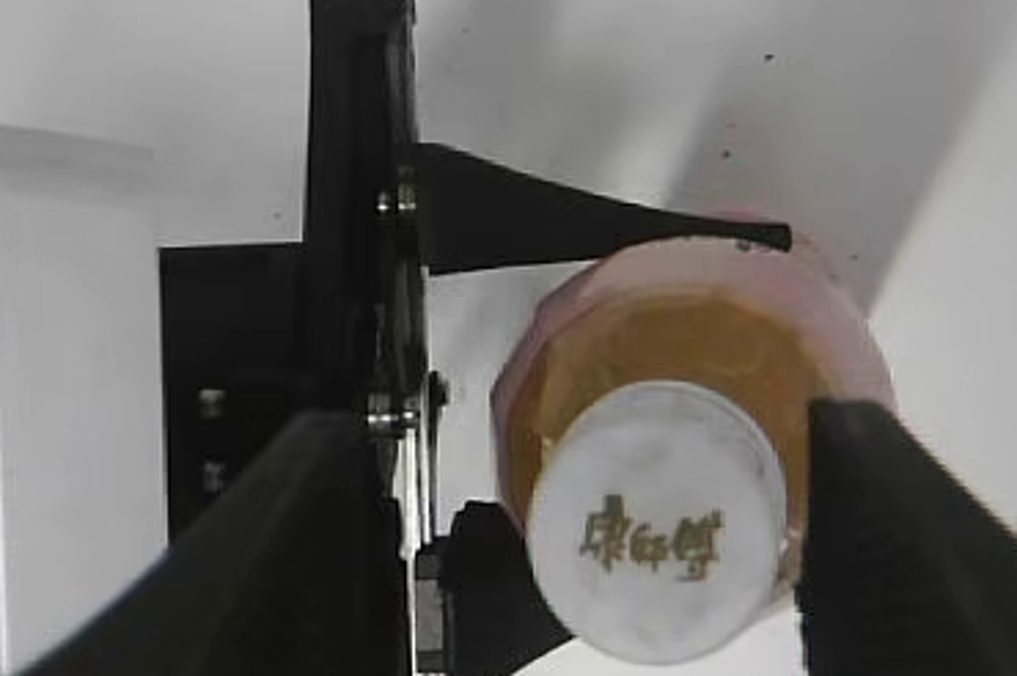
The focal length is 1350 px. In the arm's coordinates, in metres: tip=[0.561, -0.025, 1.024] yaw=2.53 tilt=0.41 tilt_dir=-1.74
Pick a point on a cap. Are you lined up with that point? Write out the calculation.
Cap: at (661, 561)
Spot straight below the gripper: (629, 440)
Error right in the picture ≈ 0.004 m
Error up in the picture ≈ -0.012 m
Picture right, in the arm's axes = (cos(yaw), sin(yaw)) = (cos(2.53), sin(2.53)) = (-0.819, 0.574)
Picture up, in the arm's axes = (-sin(yaw), cos(yaw)) = (-0.574, -0.819)
Move = error right × picture right + error up × picture up = 0.004 × (-0.819, 0.574) + (-0.012) × (-0.574, -0.819) = (0.004, 0.012) m
Goal = tip + move = (0.561, -0.025) + (0.004, 0.012) = (0.565, -0.013) m
Distance to move = √(0.004² + 0.012²) = 0.013 m
Lined up (within 0.02 m)? 0.013 < 0.02, so yes
